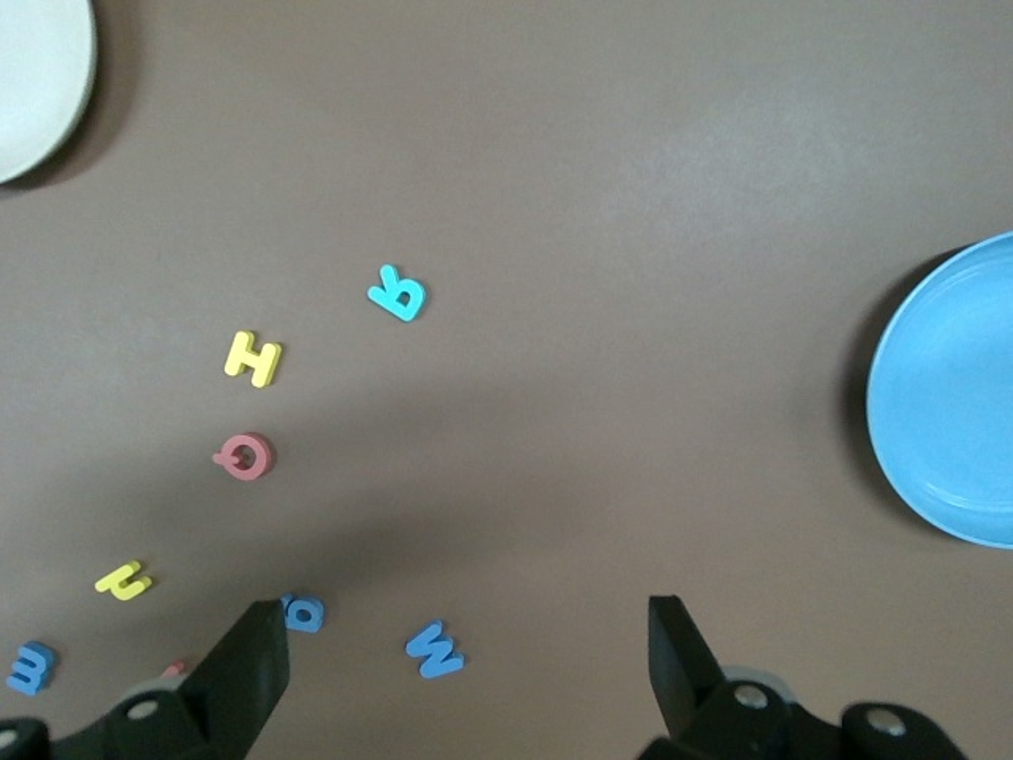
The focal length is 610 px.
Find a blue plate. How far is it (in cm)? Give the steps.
Pixel: (940, 379)
Edges: (940, 266), (940, 528)
Size in the image = 528 - 266 = 262 px
Physical size ≈ 16.3 cm
Distance from the camera = focal length · physical size / size in the image = 610 · 16.3 / 262 = 38.0 cm
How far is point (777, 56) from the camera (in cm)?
37.1
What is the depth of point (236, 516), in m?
0.44
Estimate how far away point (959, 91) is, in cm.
36.7
